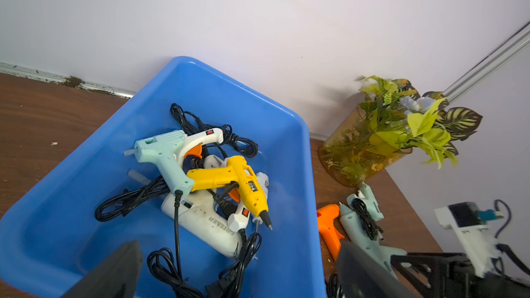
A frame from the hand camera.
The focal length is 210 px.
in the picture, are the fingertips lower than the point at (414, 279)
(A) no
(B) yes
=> A
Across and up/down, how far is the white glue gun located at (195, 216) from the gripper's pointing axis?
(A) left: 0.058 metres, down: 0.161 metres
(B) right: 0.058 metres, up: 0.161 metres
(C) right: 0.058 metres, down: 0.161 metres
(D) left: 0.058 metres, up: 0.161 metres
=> A
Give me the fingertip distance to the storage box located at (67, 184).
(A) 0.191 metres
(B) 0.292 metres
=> A
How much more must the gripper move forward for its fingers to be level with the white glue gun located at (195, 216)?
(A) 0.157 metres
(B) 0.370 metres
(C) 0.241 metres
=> A
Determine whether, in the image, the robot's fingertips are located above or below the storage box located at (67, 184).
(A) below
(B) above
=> A
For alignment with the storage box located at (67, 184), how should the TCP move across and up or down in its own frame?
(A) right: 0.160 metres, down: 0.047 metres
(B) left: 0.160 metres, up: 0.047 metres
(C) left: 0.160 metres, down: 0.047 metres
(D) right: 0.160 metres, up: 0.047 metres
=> C
